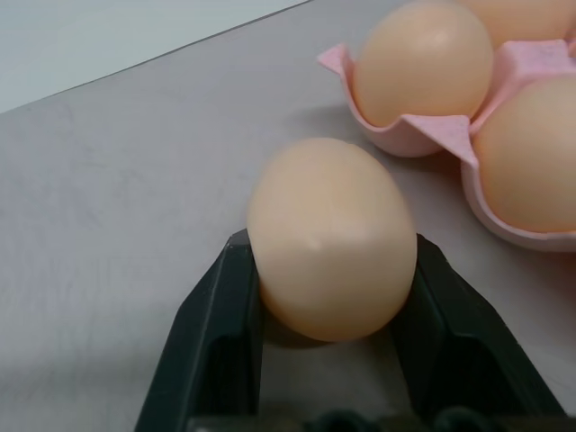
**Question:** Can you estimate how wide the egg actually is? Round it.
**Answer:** about 3cm

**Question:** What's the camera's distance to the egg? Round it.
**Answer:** about 7cm

